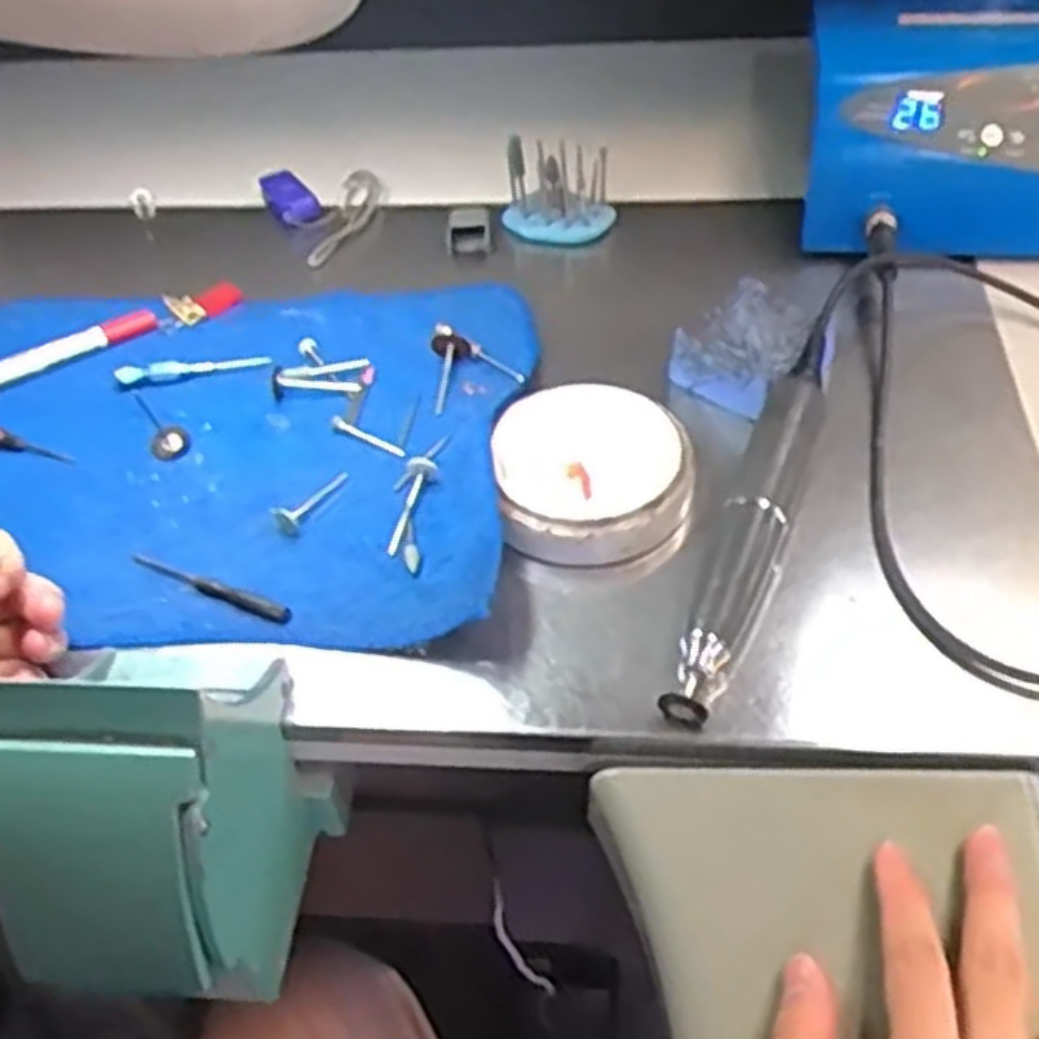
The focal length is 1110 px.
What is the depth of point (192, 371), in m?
0.548
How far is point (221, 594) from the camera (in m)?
0.454
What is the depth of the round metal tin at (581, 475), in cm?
47.6
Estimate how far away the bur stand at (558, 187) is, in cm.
61.4
